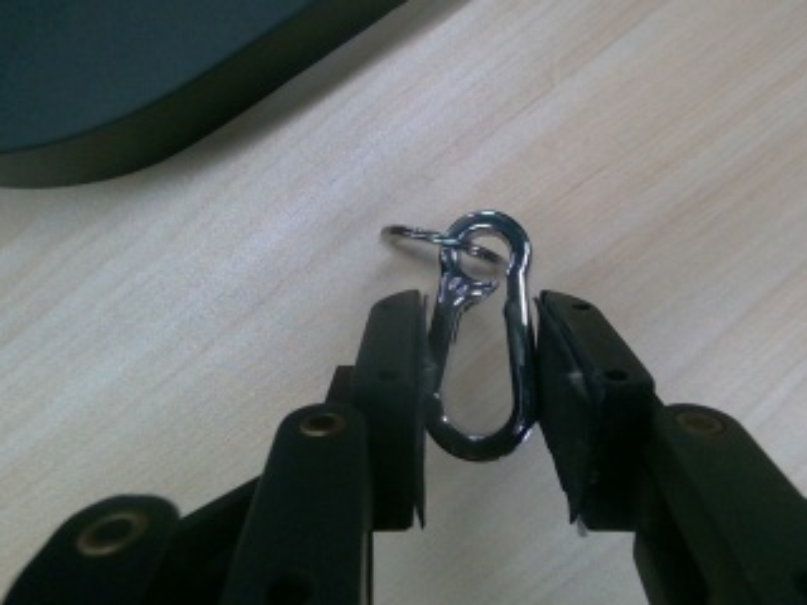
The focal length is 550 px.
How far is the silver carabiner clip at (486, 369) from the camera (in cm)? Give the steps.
Physical span ≈ 4.8 cm
Opposite edges: (454, 223), (505, 455)
Apparent span = √((505 − 454)² + (455 − 223)²) = 238 px
Distance = focal length × physical span / apparent span = 550 × 4.8 / 238 = 11.1 cm
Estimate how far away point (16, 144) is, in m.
0.131
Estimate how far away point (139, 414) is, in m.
0.135
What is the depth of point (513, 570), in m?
0.147
